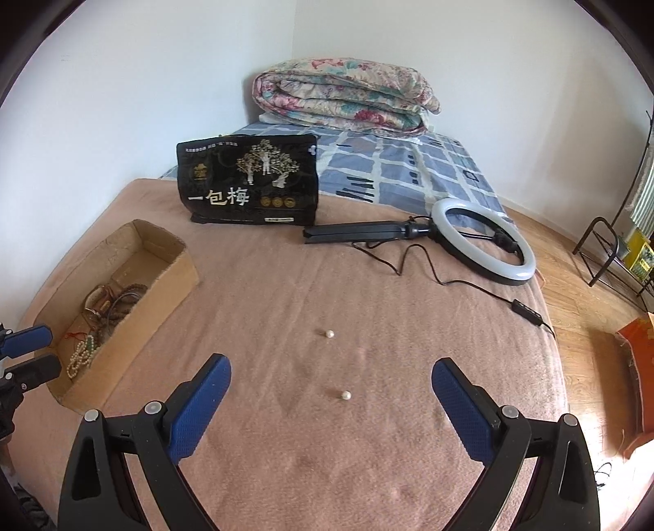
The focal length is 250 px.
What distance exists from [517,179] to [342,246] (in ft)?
5.100

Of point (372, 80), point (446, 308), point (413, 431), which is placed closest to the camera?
point (413, 431)

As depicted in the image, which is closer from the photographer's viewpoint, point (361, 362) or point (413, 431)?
point (413, 431)

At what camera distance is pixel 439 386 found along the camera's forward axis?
0.326ft

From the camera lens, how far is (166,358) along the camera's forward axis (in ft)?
0.770

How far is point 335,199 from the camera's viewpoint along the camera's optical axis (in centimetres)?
46.0

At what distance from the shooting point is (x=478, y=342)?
0.284 metres

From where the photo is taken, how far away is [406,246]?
39.7 centimetres

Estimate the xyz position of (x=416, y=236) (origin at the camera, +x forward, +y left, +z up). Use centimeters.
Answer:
(40.3, -14.7, 7.9)

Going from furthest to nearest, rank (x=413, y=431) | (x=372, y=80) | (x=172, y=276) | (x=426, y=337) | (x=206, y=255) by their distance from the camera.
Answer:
(x=372, y=80) > (x=206, y=255) > (x=426, y=337) > (x=172, y=276) > (x=413, y=431)

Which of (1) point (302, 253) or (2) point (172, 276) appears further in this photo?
(1) point (302, 253)

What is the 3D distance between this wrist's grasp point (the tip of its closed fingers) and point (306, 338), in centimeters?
15.0

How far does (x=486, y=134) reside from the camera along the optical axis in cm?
106.3

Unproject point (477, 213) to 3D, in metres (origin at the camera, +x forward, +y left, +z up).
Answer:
(0.502, -0.349, 0.164)

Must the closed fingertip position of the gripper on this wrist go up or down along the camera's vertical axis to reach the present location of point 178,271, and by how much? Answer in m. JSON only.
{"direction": "up", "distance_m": 0.051}

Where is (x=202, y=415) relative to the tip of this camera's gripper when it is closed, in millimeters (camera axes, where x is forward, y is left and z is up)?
(-52, 49, -14)

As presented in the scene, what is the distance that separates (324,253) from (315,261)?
0.022m

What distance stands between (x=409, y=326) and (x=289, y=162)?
0.281 metres

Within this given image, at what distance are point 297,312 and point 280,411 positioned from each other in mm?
119

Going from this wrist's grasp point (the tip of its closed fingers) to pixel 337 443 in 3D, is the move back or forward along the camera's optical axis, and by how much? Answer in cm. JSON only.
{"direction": "forward", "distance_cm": 7.2}

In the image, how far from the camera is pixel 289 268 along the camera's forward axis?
34.1cm

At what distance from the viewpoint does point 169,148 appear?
567 millimetres

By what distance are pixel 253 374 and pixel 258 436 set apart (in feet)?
0.218

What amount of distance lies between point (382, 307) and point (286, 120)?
940 millimetres

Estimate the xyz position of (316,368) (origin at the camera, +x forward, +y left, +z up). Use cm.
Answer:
(25.2, 1.3, -8.9)

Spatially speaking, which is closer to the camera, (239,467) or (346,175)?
(239,467)

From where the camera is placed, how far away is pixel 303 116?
85.7 cm
